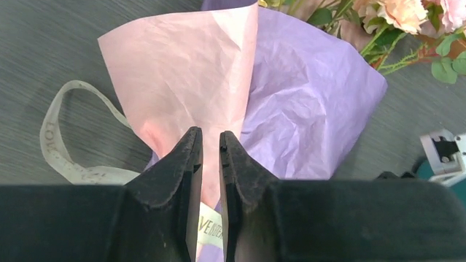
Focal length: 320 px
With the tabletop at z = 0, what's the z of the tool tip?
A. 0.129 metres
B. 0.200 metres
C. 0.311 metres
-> B
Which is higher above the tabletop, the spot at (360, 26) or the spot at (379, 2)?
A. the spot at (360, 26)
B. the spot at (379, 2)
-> B
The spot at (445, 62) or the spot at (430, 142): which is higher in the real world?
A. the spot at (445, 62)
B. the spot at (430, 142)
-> B
